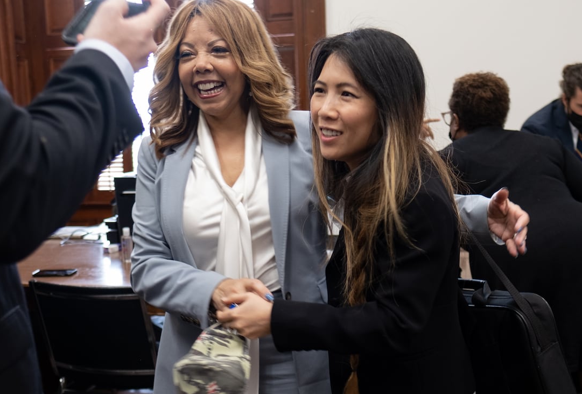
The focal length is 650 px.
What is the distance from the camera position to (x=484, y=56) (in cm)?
509

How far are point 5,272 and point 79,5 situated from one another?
563 centimetres

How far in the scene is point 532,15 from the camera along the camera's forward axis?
4.98 m

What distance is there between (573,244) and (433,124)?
2.94 meters

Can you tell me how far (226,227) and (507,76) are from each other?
13.2 feet

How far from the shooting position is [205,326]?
1480mm

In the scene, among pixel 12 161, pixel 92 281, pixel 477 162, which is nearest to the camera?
pixel 12 161

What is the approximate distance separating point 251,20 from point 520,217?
872 mm

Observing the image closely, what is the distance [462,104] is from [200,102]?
1241 millimetres

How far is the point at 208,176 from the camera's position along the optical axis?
1.69 metres

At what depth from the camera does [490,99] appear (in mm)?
2497

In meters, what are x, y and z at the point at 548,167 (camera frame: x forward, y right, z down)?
(2.30, 0.90, -0.10)

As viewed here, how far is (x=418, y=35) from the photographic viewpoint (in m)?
5.16

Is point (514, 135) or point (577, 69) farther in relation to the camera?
point (577, 69)

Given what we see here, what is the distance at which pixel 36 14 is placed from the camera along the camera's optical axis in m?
5.98

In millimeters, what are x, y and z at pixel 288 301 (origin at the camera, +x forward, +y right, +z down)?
(1410, -6, 229)

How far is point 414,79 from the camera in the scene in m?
1.46

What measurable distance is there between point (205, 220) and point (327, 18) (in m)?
4.01

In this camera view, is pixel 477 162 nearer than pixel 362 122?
No

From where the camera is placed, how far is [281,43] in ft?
17.8

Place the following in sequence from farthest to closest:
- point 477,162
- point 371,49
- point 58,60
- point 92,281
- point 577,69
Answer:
point 58,60
point 577,69
point 92,281
point 477,162
point 371,49

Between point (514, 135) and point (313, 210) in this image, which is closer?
point (313, 210)

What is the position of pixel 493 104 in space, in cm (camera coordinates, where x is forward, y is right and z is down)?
(249, 77, -35)
